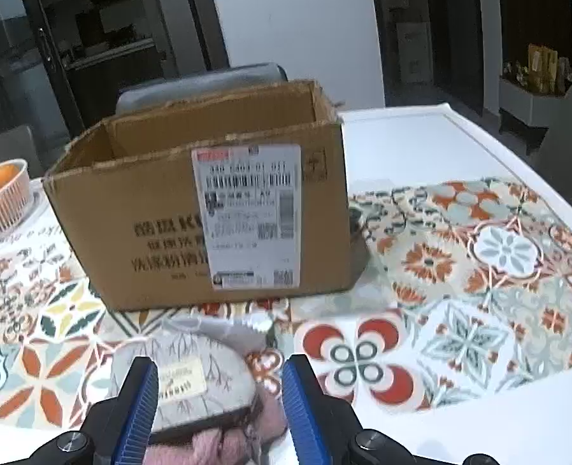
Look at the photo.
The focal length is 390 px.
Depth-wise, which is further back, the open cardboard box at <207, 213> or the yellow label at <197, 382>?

open cardboard box

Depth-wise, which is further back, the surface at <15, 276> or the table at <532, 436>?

surface at <15, 276>

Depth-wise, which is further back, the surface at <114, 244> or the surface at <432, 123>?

surface at <432, 123>

